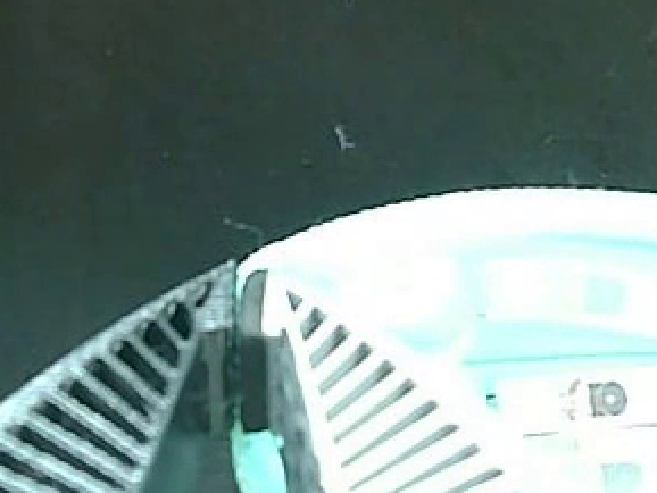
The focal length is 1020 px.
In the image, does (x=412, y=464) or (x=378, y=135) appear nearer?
(x=412, y=464)

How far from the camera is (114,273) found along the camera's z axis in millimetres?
290

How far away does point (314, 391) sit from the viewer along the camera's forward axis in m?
0.119

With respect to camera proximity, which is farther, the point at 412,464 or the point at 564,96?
the point at 564,96

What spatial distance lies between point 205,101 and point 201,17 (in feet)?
0.079

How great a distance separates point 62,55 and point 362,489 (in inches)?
8.52

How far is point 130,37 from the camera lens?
0.289 m

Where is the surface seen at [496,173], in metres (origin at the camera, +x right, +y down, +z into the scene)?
(0.047, -0.020, 0.284)

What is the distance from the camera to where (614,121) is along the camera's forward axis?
28.1cm

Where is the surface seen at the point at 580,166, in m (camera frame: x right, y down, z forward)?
(0.070, -0.022, 0.282)

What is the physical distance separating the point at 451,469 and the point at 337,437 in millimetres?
13

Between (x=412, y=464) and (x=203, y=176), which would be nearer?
(x=412, y=464)

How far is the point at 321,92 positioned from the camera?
0.939ft

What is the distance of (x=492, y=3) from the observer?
283 mm

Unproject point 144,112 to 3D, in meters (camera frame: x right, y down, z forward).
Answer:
(-0.052, -0.038, 0.289)

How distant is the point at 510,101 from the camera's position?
0.929 feet

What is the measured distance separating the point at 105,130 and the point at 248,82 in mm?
43

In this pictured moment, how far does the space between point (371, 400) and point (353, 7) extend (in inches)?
7.37

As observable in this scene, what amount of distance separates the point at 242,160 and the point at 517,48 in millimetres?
83

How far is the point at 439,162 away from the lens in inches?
11.20

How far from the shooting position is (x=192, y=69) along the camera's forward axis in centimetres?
28.8
